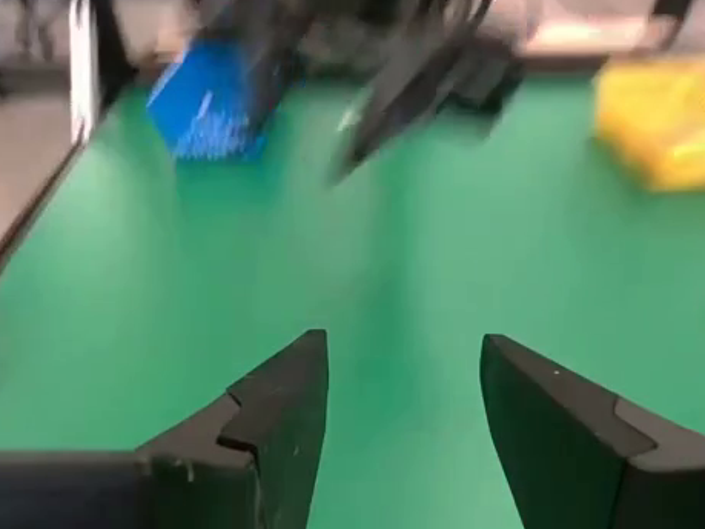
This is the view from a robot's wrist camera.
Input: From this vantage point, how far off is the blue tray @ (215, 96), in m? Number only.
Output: 0.588
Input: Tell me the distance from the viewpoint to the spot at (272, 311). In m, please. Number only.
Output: 0.353
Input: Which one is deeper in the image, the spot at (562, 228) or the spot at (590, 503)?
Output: spot at (562, 228)
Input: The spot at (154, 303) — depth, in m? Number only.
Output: 0.362
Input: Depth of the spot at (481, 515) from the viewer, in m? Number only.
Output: 0.244
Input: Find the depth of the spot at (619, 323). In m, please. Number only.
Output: 0.338
